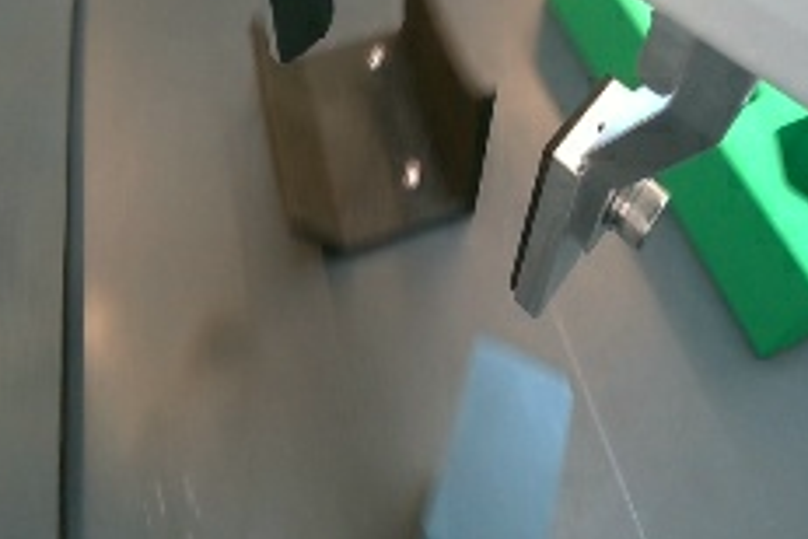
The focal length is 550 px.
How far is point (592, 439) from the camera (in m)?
0.263
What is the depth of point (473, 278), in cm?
30.0
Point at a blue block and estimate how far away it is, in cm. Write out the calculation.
Location: (487, 523)
Opposite edges: (443, 479), (550, 511)
Apparent size = sqrt((550 - 443)**2 + (511 - 479)**2) = 112 px
True size ~ 3.0 cm
Depth = focal length * true size / apparent size = 550 * 3.0 / 112 = 14.7 cm
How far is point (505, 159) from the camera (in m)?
0.335
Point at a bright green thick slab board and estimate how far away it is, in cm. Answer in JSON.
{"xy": [760, 208], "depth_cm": 26.0}
